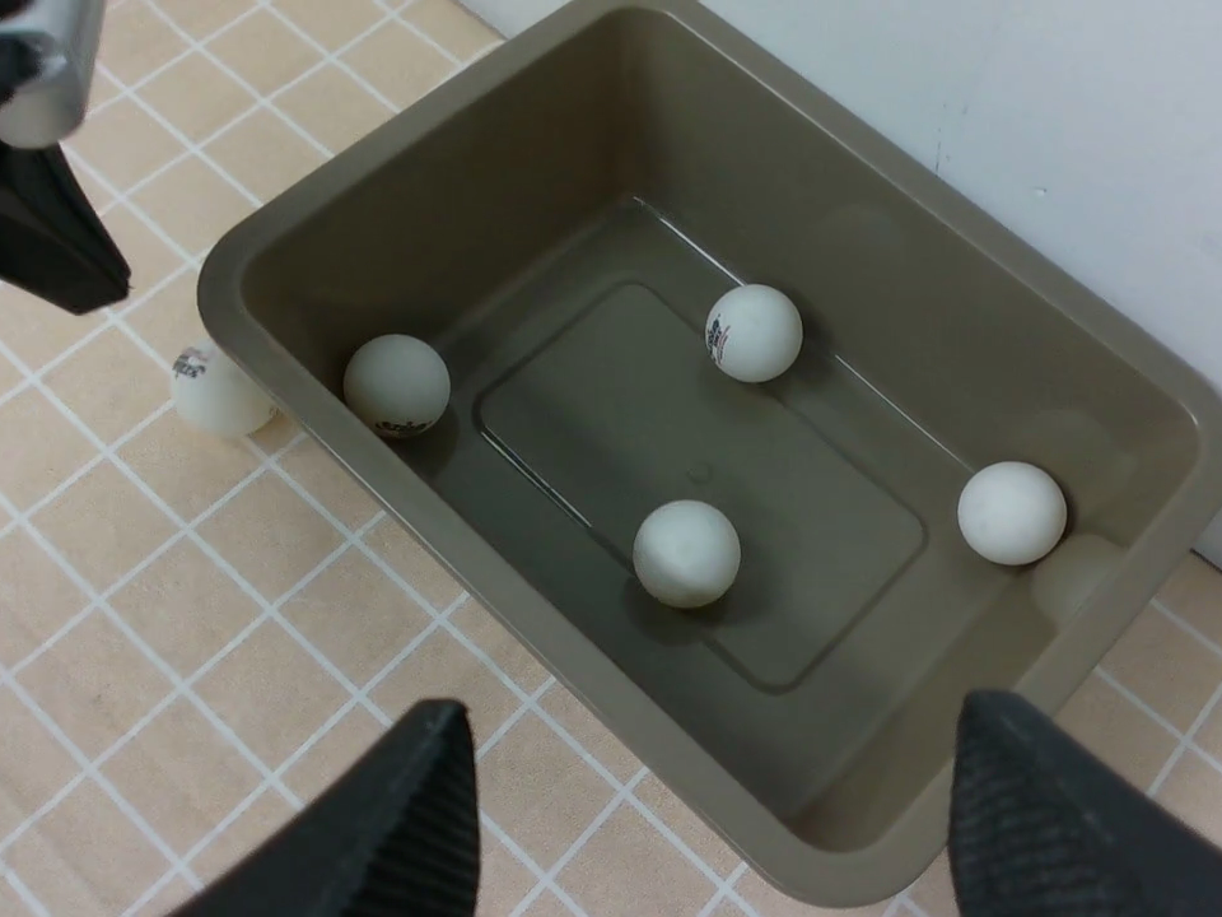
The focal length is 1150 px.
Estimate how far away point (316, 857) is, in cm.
8.5
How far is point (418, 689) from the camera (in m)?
0.424
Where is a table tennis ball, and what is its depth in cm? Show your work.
Position in the image: (686, 543)
Edge pixels: (648, 516), (724, 591)
Size in the image = √((724 − 648)² + (591 − 516)²) = 107 px
Real size ≈ 4.0 cm
Distance = focal length × real size ÷ size in the image = 1150 × 4.0 ÷ 107 = 43.0 cm
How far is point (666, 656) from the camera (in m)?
0.436
